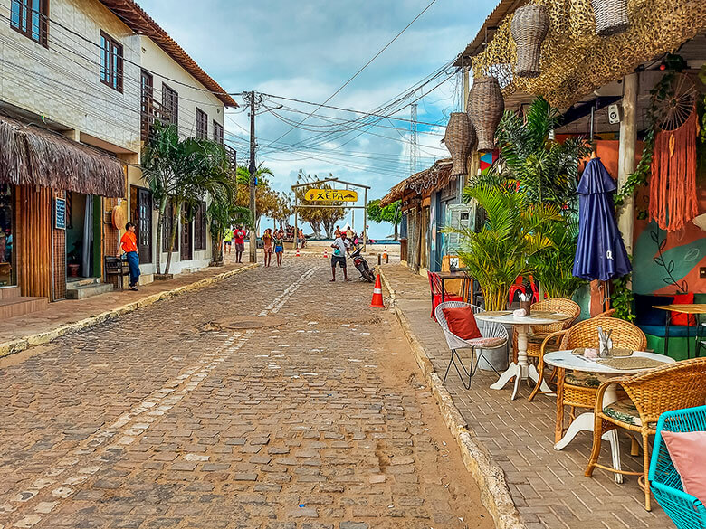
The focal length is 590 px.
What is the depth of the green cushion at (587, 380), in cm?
465.6
